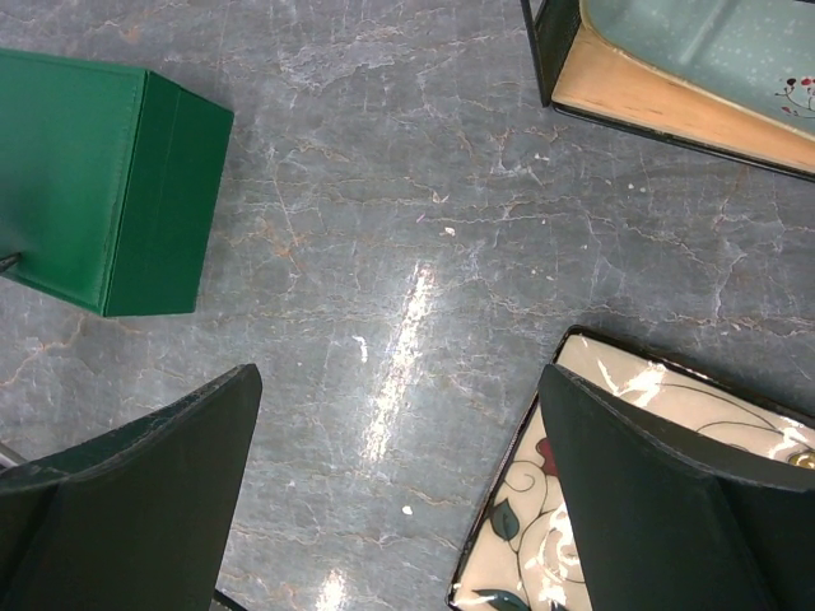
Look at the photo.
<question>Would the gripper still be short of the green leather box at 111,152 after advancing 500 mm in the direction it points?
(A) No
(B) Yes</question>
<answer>(A)</answer>
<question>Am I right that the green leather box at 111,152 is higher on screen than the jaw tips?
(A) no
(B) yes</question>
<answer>(B)</answer>
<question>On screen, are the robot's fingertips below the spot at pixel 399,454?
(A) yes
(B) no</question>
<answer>(B)</answer>
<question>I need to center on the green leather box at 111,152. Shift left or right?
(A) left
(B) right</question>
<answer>(A)</answer>
